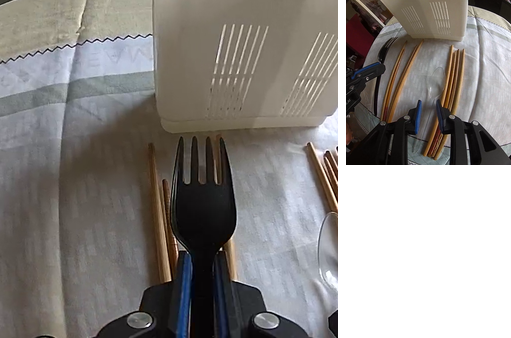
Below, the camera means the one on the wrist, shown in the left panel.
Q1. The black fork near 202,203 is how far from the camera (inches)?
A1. Roughly 4.9 inches

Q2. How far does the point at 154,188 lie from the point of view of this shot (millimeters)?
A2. Roughly 192 millimeters

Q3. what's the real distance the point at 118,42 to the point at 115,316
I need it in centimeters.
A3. Roughly 22.9 centimeters

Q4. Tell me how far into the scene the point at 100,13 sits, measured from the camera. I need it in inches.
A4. Roughly 11.6 inches

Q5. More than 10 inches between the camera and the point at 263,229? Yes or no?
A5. No

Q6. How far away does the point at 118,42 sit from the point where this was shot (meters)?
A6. Roughly 0.268 meters

